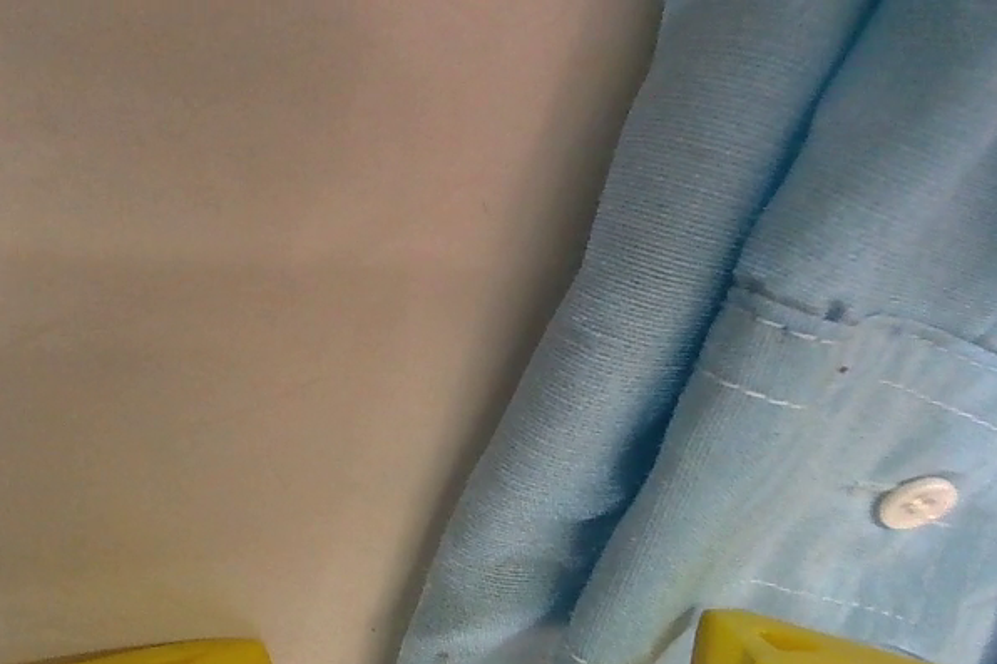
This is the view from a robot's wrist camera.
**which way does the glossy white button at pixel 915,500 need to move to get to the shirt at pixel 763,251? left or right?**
left

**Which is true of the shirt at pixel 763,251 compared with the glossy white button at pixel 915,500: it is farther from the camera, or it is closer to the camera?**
closer

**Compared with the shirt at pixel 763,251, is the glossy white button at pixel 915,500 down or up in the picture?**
down

